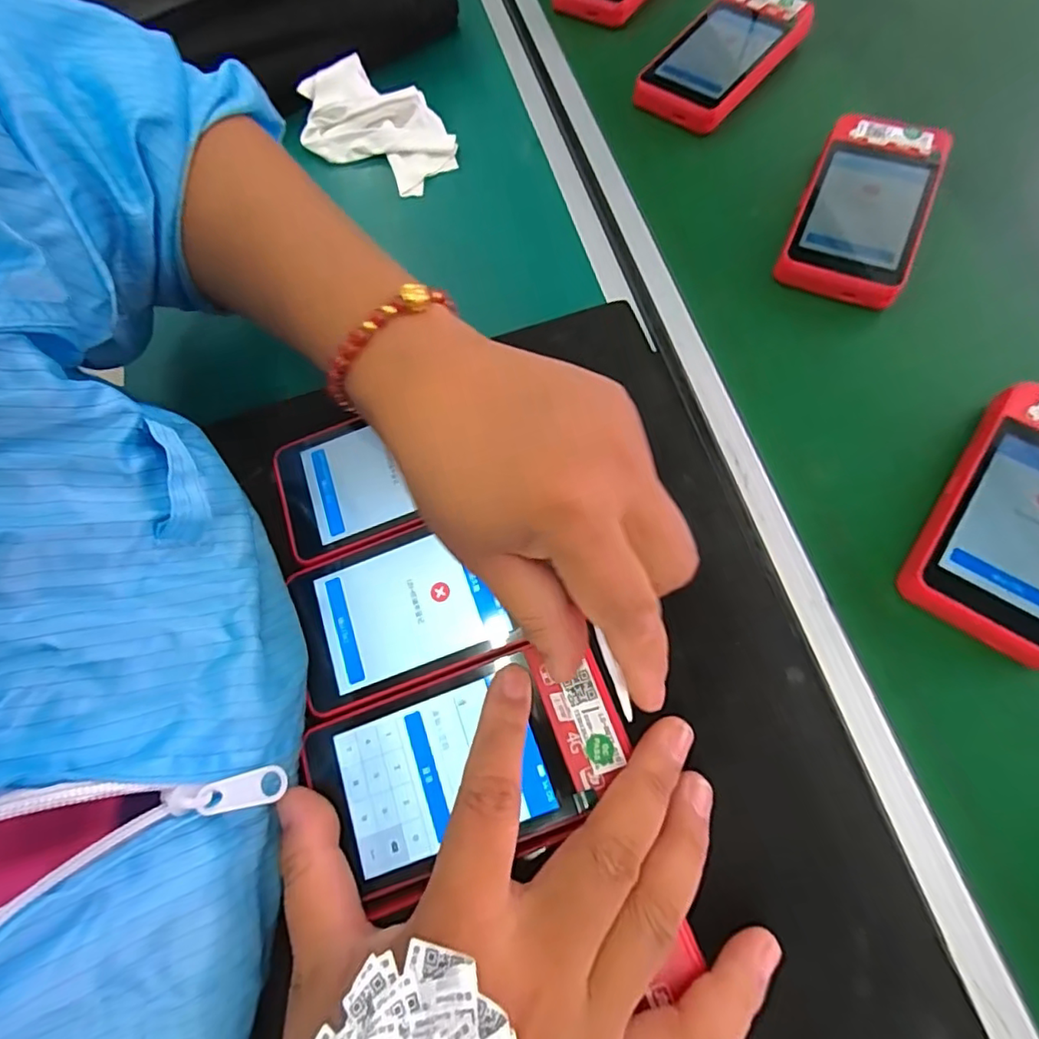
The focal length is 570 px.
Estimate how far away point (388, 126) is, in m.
0.397
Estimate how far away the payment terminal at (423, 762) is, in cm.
21.0
